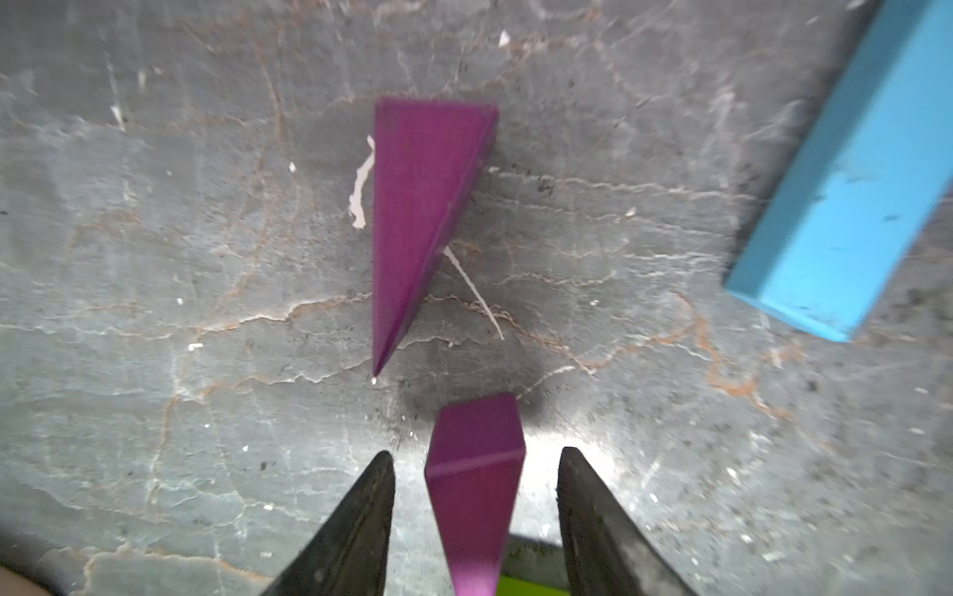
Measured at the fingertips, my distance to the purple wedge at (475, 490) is 0.7in.
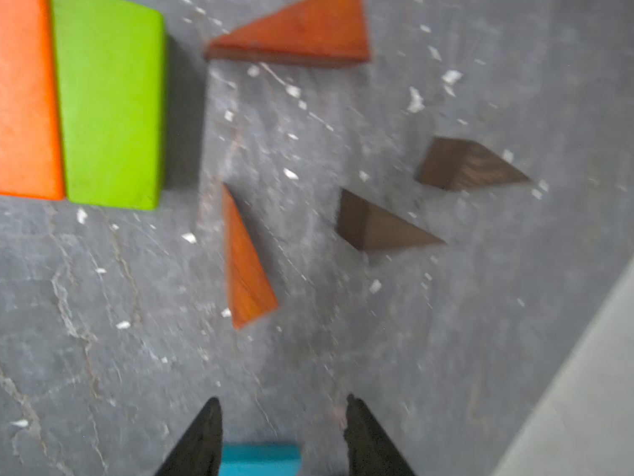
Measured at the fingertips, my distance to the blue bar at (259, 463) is 6.3in.
